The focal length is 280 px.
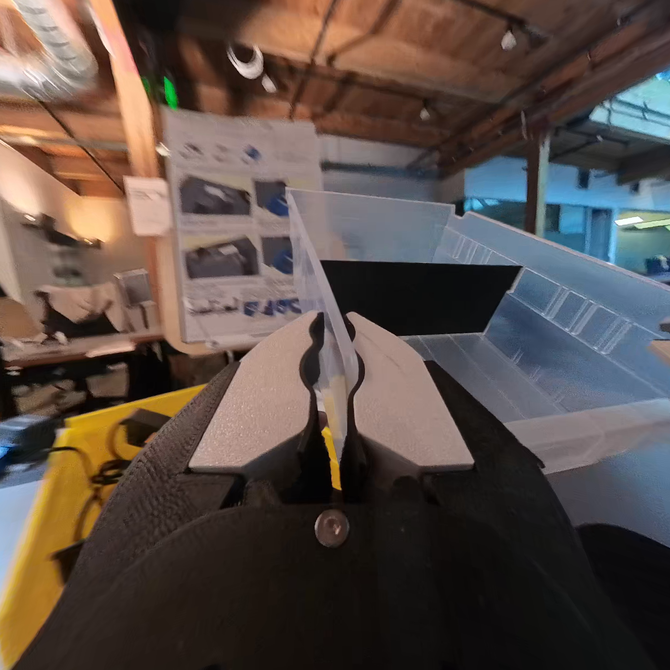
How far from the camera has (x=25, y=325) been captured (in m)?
1.41

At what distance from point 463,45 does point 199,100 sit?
121.26 inches

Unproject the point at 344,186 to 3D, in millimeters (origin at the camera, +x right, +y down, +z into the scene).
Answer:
(168, -2598, 4919)

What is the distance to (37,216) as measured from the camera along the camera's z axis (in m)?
3.78

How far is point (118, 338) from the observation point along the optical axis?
170.9 cm

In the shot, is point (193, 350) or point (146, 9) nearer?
point (193, 350)

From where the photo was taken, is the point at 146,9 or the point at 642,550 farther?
the point at 146,9

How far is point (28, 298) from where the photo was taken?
3.66 m

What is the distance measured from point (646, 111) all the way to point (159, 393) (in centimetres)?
768.4

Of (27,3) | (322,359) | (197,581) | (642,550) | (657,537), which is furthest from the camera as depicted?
(27,3)

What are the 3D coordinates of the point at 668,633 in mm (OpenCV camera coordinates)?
(202, 181, 171)

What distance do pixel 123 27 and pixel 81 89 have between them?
114.3 cm

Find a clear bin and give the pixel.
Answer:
(543, 348)

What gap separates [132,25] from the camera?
1.78 m

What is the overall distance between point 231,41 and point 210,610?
3.63m

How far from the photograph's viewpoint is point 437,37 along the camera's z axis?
9.664ft

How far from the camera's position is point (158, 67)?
2.69m

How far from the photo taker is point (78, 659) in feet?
0.12
